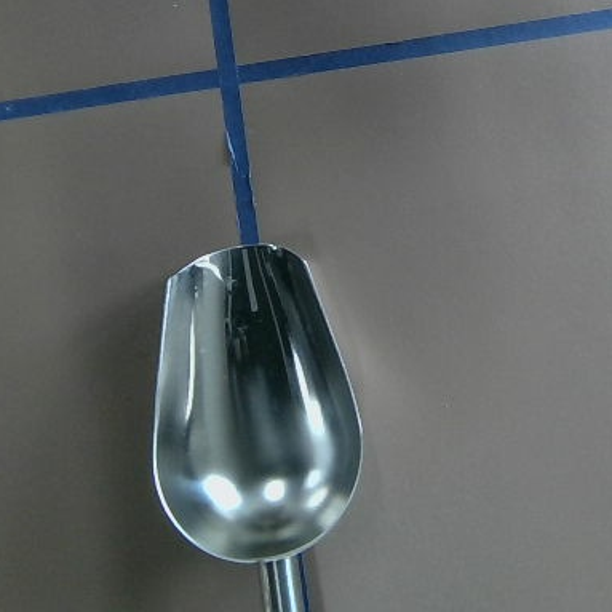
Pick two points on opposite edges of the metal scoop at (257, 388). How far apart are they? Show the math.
Actual span ≈ 14.7 cm
Edge pixels: (257, 245), (257, 561)
Span in the image = 561 − 245 = 316 px
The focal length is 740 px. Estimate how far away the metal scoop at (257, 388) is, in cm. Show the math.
Depth = focal length × actual span ÷ span in the image = 740 × 14.7 ÷ 316 = 34.4 cm
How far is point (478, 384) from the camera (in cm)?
37.8
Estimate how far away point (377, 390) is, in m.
0.380
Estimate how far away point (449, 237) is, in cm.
38.1
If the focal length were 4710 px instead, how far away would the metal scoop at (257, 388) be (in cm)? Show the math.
Depth = focal length × actual span ÷ span in the image = 4710 × 14.7 ÷ 316 = 219.1 cm
